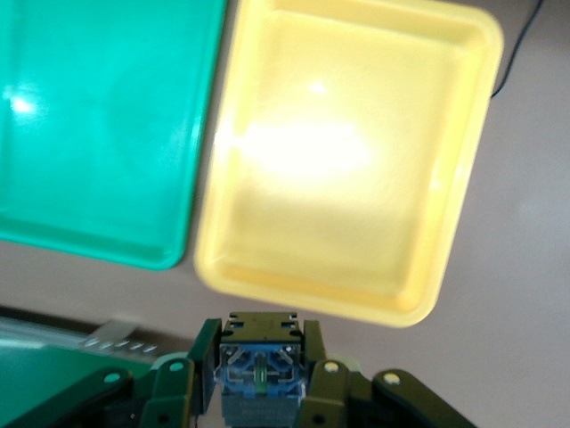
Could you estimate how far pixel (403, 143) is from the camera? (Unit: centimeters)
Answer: About 38 cm.
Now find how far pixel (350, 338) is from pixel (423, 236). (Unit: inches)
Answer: About 6 in.
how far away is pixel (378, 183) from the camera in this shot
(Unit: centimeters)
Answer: About 38 cm.
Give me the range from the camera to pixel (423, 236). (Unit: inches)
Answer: About 15 in.
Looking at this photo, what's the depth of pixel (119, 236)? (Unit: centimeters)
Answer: About 40 cm.
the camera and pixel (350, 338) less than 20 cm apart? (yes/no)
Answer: No.
